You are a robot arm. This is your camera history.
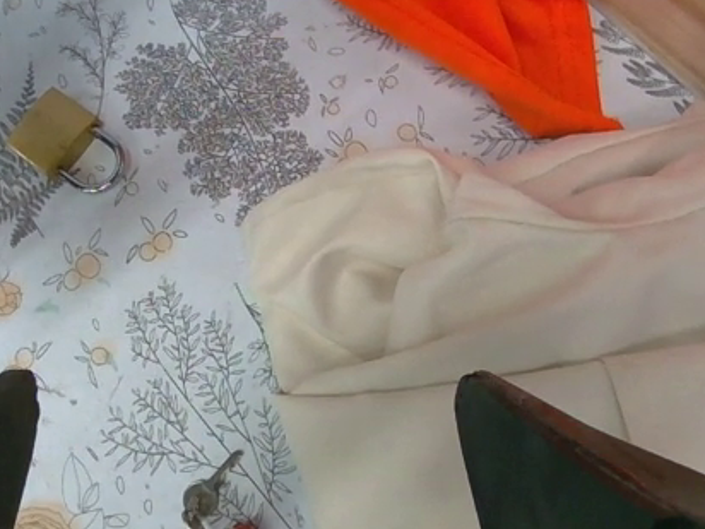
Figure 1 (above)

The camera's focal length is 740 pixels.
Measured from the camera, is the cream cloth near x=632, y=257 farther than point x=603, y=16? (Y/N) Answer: N.
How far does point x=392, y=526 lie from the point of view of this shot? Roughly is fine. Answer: I'd say 245 millimetres.
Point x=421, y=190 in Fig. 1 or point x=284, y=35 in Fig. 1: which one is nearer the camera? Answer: I'd say point x=421, y=190 in Fig. 1.
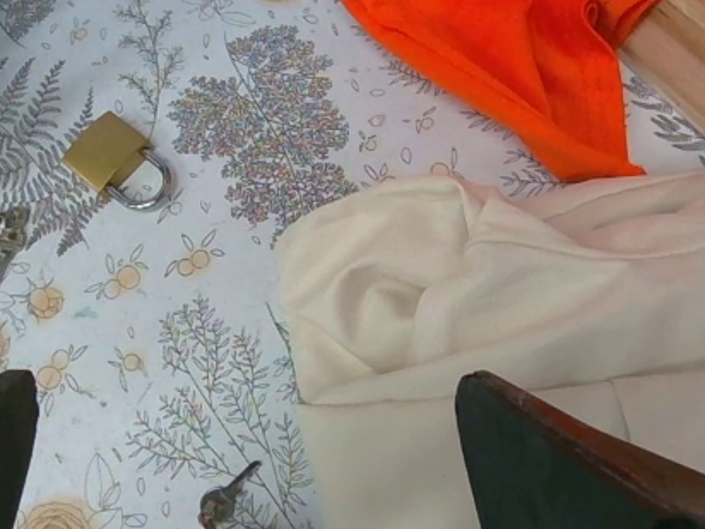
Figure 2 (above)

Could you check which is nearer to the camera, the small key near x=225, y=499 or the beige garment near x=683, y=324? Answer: The nearer one is the beige garment.
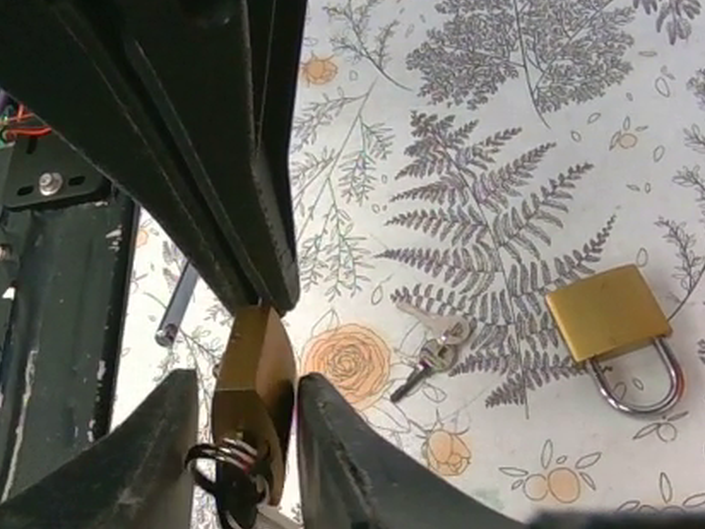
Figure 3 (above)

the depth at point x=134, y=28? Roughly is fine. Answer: Looks like 94 millimetres.
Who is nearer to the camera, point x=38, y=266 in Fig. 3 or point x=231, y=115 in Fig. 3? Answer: Point x=231, y=115 in Fig. 3.
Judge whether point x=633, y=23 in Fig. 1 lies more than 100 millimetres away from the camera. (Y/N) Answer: Y.
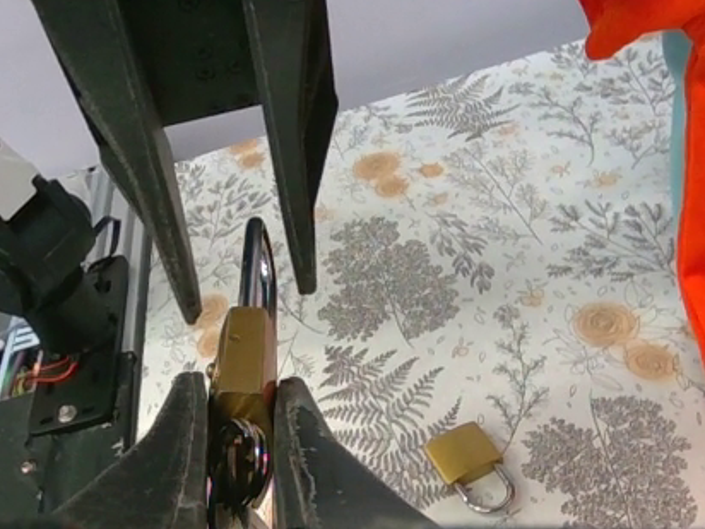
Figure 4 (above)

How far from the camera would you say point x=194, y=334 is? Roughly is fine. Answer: It's about 595 millimetres away.
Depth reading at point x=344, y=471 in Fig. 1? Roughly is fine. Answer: Its depth is about 254 millimetres.
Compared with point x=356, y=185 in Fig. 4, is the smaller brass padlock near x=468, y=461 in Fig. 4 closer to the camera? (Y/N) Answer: Y.
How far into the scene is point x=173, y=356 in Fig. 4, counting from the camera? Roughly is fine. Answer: The camera is 579 millimetres from point x=173, y=356 in Fig. 4.
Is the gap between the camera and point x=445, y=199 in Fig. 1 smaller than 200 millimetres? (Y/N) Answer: N.
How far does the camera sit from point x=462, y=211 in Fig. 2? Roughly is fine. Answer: Maybe 269 millimetres.
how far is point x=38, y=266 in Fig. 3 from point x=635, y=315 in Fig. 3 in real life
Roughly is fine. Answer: About 296 millimetres apart.
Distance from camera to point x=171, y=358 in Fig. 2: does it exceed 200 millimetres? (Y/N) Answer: Y.
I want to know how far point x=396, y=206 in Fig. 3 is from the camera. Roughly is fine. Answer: About 359 millimetres from the camera.
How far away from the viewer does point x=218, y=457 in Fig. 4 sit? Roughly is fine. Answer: 117 millimetres or so.
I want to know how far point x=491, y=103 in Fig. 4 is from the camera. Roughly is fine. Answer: The depth is 750 millimetres.
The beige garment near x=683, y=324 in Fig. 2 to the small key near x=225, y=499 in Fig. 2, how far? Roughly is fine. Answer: Around 187 millimetres, point to point.
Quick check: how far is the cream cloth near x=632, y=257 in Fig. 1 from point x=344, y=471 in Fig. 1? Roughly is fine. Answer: Best guess: 114 millimetres.
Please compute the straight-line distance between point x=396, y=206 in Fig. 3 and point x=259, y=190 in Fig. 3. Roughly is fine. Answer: Roughly 236 millimetres in a straight line.
